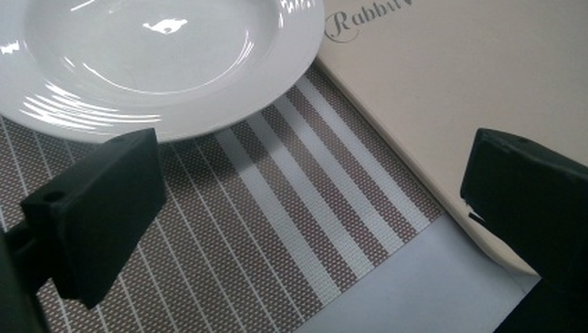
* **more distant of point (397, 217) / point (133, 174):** point (397, 217)
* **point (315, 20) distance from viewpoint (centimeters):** 19.5
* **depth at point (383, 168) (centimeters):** 18.9
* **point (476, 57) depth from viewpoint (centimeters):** 24.2
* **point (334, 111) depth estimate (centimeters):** 20.6
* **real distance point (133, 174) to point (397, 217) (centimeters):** 14.5
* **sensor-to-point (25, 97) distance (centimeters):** 14.7
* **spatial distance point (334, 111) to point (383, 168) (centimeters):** 5.1
